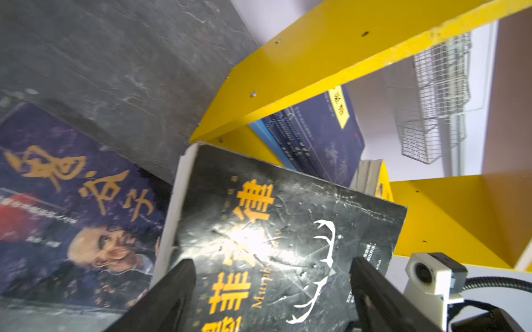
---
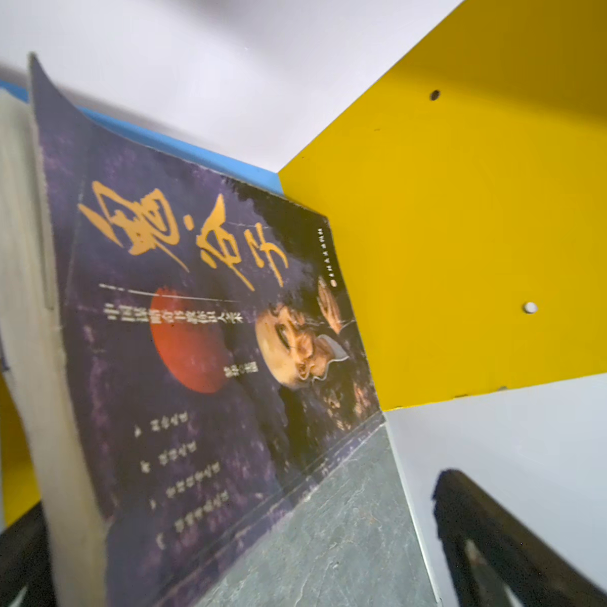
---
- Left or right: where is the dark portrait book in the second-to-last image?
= left
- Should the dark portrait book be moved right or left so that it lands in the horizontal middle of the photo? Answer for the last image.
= right
